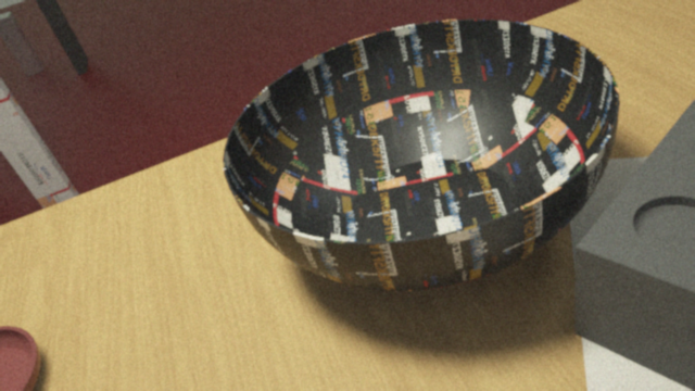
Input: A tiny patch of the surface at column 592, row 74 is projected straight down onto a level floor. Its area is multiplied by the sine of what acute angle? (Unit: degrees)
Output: 6 deg.
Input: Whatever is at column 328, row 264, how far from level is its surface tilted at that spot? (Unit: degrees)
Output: 80 deg.
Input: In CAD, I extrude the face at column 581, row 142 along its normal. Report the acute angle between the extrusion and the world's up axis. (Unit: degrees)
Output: 55 deg.
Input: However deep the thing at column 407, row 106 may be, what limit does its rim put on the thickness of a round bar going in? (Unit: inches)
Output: 9 inches.
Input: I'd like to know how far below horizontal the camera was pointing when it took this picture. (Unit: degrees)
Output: 38 deg.
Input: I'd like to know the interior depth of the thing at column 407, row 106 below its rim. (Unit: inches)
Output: 3 inches.
